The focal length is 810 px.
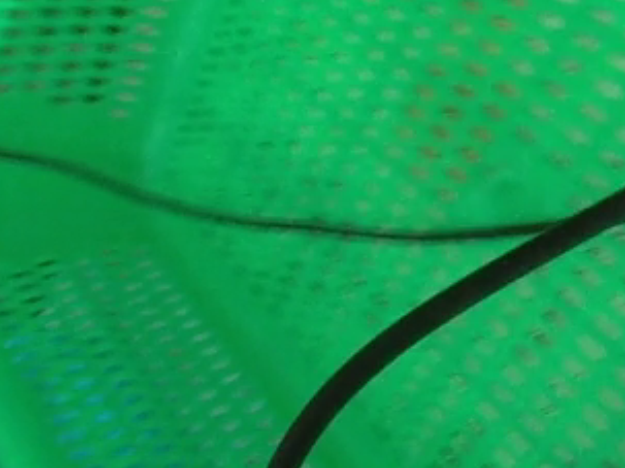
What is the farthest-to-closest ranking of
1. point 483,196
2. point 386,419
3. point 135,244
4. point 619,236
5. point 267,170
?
point 135,244
point 267,170
point 386,419
point 483,196
point 619,236

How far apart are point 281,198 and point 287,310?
39mm

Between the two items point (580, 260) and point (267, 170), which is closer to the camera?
point (580, 260)

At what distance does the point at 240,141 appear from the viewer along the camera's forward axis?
297 millimetres

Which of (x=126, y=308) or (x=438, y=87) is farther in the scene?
(x=126, y=308)

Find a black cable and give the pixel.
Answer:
[442,302]

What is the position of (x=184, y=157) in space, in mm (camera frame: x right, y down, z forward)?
(-51, -30, 319)

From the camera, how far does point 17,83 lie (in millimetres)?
298

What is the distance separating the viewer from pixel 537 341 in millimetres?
217

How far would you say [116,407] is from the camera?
249 mm

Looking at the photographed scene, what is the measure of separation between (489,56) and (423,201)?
0.144ft

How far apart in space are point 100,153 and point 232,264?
7.5cm

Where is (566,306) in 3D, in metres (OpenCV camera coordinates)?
(0.064, 0.019, 0.211)

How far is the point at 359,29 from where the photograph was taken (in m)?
0.26

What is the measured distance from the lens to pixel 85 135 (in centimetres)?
31.9

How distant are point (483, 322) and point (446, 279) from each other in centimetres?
1.7

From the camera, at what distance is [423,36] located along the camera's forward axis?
9.54 inches

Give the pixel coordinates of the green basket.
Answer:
(607, 44)

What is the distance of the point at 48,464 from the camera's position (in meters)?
0.23
